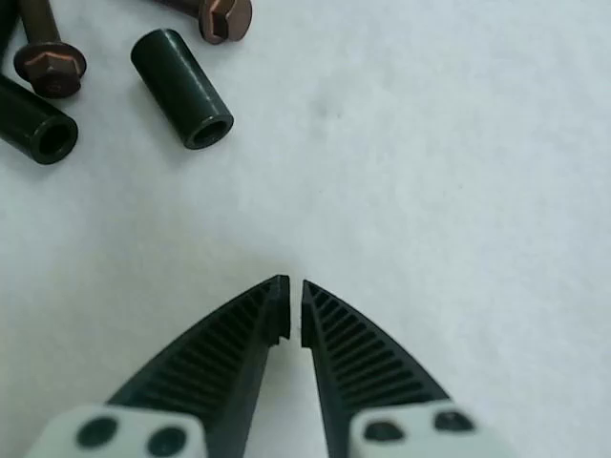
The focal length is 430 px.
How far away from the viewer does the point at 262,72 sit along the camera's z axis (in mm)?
163

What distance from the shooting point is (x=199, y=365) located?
0.096 metres

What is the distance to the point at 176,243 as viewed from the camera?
15.4 centimetres

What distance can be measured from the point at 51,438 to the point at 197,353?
34mm

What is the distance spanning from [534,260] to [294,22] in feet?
0.417

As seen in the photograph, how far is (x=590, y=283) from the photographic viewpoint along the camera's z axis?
0.159m

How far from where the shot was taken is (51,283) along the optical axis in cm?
15.1

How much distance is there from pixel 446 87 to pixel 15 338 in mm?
178

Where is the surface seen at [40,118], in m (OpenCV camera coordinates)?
(-0.088, -0.035, 0.138)

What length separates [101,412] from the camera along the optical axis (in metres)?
0.076

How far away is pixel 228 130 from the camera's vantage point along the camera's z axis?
15.9cm

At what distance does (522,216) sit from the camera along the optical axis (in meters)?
0.161

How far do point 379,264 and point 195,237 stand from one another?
2.66 inches

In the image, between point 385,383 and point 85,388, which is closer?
point 385,383

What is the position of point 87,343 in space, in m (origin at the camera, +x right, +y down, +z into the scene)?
(-0.078, 0.039, 0.149)

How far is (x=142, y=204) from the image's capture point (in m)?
0.155

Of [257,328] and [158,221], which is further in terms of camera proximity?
[158,221]

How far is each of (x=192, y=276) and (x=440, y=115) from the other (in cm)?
11.0

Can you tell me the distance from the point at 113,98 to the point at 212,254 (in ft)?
0.222

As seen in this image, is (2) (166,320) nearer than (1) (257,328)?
No

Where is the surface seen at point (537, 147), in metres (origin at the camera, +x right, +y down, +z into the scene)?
(0.084, -0.031, 0.164)
